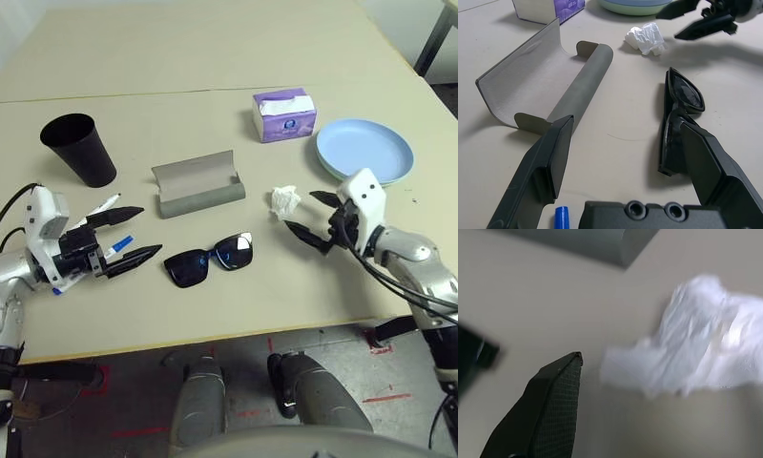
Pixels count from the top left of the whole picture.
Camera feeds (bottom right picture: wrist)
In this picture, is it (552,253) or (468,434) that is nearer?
(468,434)

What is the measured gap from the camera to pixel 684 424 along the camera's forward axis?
0.540ft

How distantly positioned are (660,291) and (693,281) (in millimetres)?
37

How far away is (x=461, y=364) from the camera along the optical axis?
0.618ft

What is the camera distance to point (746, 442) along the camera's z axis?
156 mm

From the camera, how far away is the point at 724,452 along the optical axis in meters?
0.154

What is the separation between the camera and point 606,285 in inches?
8.83

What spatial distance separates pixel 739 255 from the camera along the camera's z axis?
22.7 cm

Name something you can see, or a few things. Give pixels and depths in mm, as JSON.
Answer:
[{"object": "crumpled tissue", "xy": [697, 346], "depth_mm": 174}]

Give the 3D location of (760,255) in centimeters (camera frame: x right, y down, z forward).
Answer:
(10.0, -5.8, 22.5)

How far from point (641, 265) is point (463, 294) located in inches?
4.47

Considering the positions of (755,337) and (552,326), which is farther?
(552,326)

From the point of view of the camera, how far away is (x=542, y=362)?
0.640 ft

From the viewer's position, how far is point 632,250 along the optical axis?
0.751ft

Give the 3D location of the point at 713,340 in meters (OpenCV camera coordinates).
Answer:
(0.051, -0.002, 0.171)

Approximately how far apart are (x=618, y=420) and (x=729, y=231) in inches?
6.25

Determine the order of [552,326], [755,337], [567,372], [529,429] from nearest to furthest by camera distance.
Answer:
[529,429] < [567,372] < [755,337] < [552,326]
